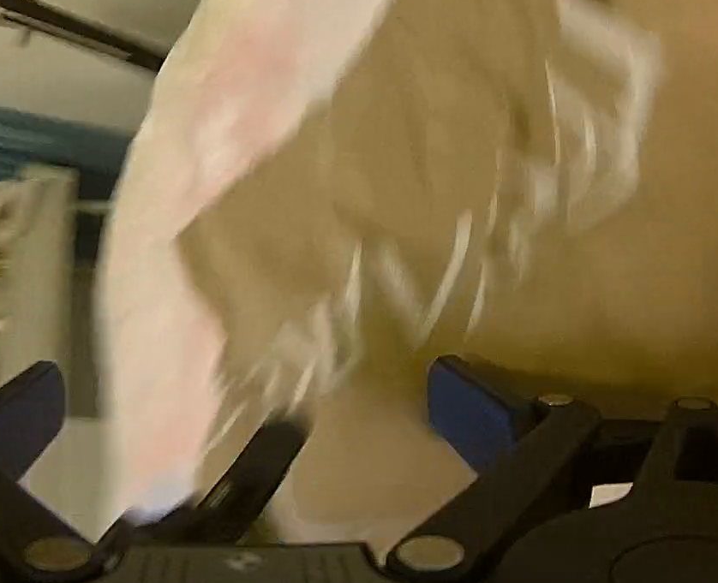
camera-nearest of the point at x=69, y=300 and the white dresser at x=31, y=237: white dresser at x=31, y=237
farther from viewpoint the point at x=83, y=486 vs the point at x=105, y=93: point at x=105, y=93
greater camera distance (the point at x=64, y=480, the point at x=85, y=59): point at x=85, y=59
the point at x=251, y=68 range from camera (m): 0.41
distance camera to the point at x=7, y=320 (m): 1.35
